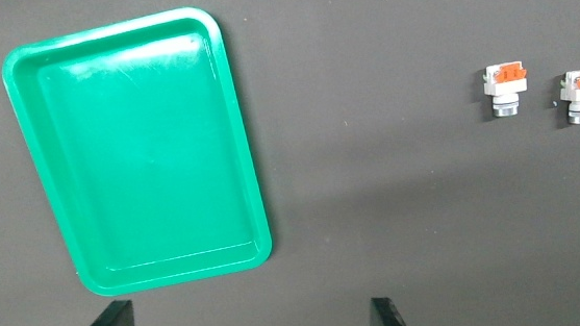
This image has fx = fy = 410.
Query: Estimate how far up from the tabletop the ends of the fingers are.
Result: The tips are 369 millimetres up.
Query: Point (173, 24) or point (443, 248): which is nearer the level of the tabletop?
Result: Point (443, 248) is lower.
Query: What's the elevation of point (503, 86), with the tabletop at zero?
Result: It's 29 millimetres up.
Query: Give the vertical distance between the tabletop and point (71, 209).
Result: It's 20 millimetres up.
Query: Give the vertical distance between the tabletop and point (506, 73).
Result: It's 28 millimetres up.
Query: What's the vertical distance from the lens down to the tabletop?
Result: It's 511 millimetres up.
